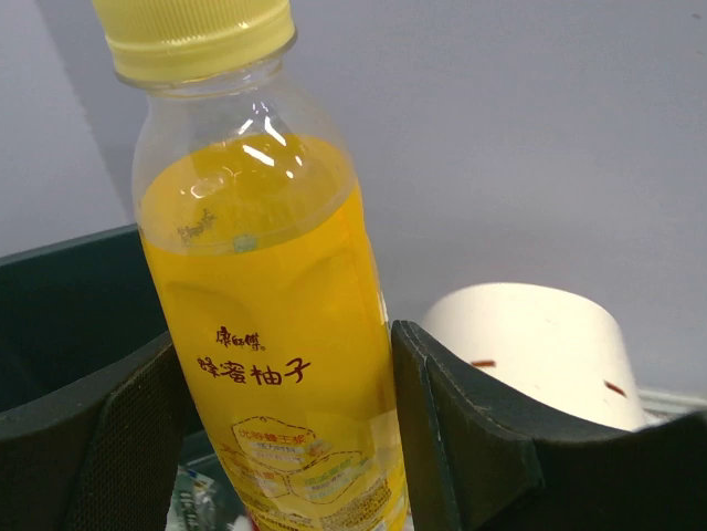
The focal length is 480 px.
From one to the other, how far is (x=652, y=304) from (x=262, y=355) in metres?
0.63

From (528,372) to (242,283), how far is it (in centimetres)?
39.1

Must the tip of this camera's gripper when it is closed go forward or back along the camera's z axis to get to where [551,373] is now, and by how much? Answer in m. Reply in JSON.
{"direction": "forward", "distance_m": 0.283}

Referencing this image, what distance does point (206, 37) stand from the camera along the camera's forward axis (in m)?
0.08

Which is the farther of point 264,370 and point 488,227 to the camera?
point 488,227

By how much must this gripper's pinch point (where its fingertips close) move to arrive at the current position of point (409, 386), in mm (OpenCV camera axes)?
(32, 10, -27)

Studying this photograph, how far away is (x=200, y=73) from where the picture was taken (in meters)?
0.08

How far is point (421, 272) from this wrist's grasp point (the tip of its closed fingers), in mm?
484

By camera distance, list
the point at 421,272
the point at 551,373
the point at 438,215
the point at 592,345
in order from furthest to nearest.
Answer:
the point at 421,272, the point at 438,215, the point at 592,345, the point at 551,373

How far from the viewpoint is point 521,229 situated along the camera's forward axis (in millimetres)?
553

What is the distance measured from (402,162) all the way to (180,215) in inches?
17.35

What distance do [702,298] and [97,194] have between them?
2.415 feet

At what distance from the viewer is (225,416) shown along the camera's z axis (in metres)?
0.11

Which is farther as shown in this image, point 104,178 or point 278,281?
point 104,178

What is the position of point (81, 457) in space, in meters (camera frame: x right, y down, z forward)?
(-0.041, 0.029, 0.068)

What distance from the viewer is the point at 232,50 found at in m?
0.08

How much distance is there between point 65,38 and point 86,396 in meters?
0.52

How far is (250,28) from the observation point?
8.2cm

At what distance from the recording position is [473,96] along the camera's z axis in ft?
1.49

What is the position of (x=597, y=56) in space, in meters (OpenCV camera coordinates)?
(0.203, -0.174, 0.415)

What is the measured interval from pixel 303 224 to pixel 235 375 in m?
0.04

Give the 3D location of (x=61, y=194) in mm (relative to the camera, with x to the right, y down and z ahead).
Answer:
(-324, -79, 505)

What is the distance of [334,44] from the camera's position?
1.434 ft

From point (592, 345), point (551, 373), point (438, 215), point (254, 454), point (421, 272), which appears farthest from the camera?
point (421, 272)

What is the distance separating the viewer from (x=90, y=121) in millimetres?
535

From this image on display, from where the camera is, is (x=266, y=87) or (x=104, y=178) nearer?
(x=266, y=87)

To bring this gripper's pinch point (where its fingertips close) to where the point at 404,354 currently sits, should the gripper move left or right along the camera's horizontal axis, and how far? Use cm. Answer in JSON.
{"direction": "right", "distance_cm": 3.2}
